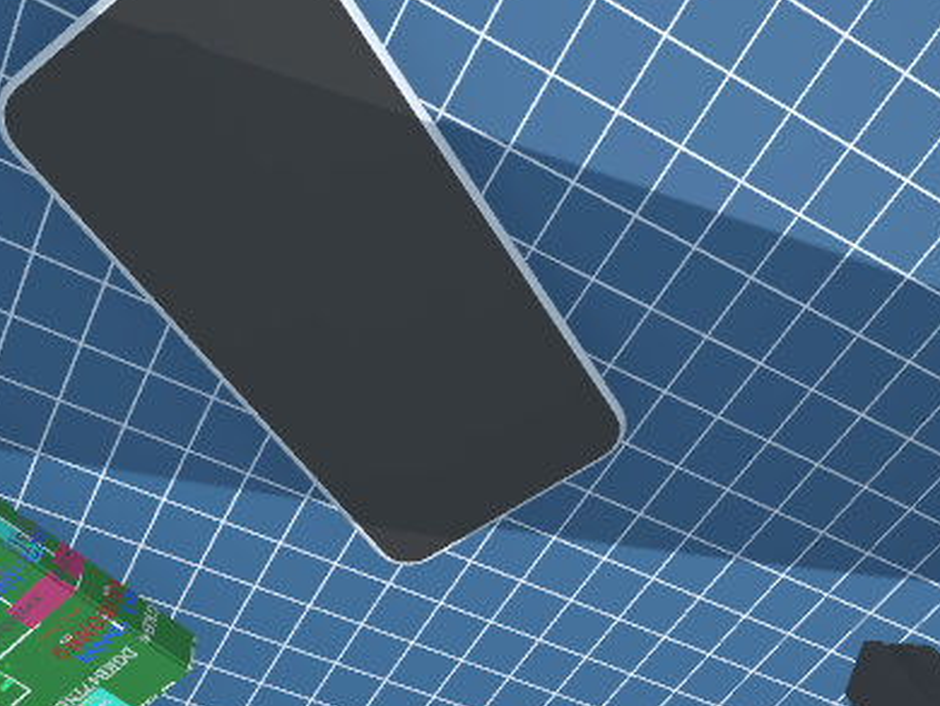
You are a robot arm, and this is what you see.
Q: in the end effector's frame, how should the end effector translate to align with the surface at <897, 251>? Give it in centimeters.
12.5 cm right, 1.1 cm up.
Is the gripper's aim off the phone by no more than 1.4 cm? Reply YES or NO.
NO.
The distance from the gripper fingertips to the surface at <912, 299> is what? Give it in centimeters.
18.5 cm.
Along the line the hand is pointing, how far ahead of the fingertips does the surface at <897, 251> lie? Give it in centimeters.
12.9 cm.
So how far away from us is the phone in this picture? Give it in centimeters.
20.7 cm.
